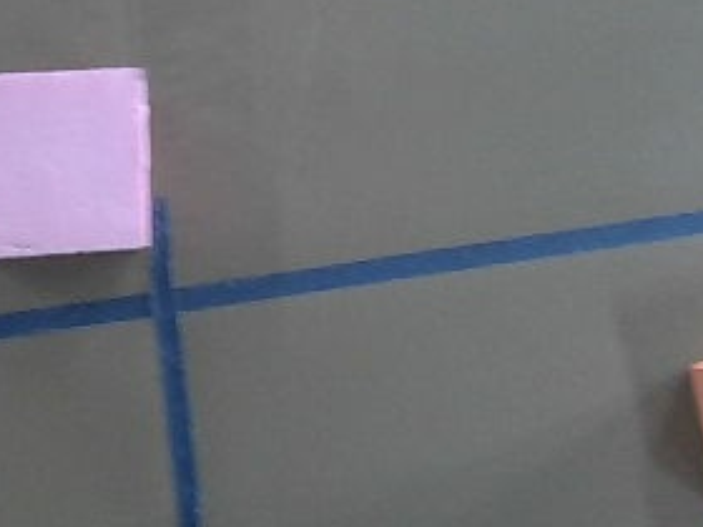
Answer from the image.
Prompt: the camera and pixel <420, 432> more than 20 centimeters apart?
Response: Yes

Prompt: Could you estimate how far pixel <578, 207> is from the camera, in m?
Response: Depth: 0.489 meters.

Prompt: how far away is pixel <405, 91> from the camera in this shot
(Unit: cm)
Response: Roughly 47.2 centimeters from the viewpoint.

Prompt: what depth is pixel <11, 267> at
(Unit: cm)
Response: The depth is 43.3 centimeters.

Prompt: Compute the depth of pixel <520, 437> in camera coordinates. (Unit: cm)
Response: Estimated at 48.1 centimeters.

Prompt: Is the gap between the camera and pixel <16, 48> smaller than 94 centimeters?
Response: Yes

